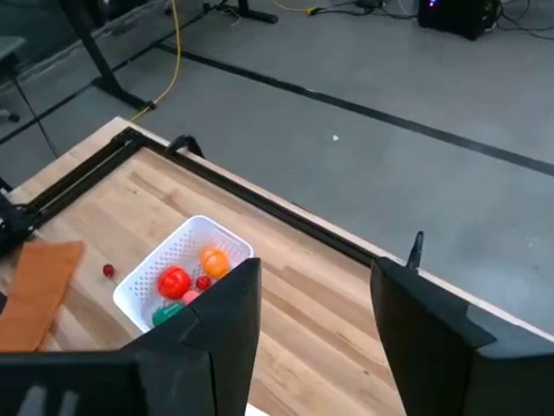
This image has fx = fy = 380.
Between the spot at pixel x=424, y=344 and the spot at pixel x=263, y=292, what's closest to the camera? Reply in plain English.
Depth-wise, of the spot at pixel x=424, y=344 and the spot at pixel x=263, y=292, the nearer is the spot at pixel x=424, y=344.

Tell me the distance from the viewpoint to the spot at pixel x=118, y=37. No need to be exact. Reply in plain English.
The z-distance from the camera to the spot at pixel x=118, y=37 is 3.5 metres.

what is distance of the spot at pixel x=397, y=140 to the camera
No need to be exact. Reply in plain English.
The camera is separated from the spot at pixel x=397, y=140 by 2.1 metres.

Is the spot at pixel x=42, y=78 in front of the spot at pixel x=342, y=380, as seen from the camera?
No

